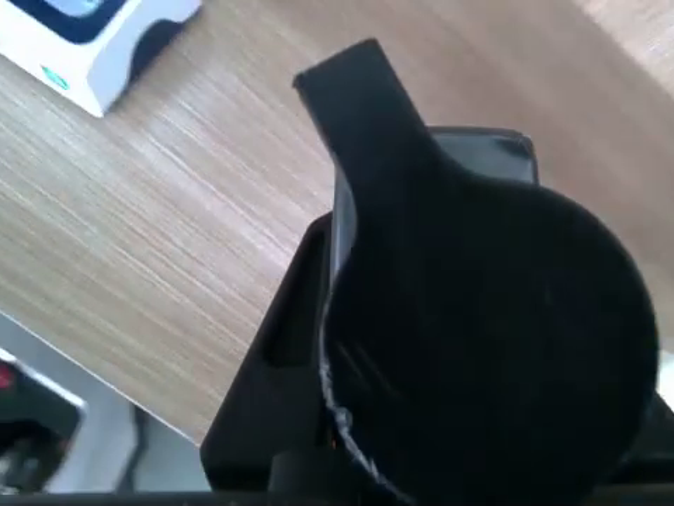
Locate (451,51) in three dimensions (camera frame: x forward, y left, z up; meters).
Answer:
(0.361, -0.093, 0.163)

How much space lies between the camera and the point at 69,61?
0.250 m

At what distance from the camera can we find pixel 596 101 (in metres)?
0.385

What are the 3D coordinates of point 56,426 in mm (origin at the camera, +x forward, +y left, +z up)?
(937, 551, -343)

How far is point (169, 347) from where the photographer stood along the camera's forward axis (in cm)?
28.9

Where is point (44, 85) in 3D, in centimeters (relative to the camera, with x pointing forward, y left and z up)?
(29.5, 18.2, 10.5)

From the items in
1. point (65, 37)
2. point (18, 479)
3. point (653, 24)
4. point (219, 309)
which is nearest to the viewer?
point (65, 37)

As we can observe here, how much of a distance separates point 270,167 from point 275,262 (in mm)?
65

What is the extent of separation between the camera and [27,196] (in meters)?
0.285

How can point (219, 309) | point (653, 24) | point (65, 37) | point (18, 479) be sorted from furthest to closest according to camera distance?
point (18, 479) → point (653, 24) → point (219, 309) → point (65, 37)

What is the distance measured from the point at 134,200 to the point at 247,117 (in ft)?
0.303

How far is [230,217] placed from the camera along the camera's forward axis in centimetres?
30.7

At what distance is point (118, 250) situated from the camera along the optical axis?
0.954 feet

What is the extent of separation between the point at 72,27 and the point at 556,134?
13.66 inches

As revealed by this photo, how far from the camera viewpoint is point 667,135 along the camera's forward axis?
15.60 inches

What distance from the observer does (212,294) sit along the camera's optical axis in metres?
0.298

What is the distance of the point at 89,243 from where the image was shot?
288mm

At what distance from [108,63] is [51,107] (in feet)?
0.201

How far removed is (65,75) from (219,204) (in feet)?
0.357

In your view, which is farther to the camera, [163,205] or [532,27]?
[532,27]

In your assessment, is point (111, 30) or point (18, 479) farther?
point (18, 479)

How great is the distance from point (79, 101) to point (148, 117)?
3.8 centimetres

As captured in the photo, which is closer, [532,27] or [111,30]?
[111,30]
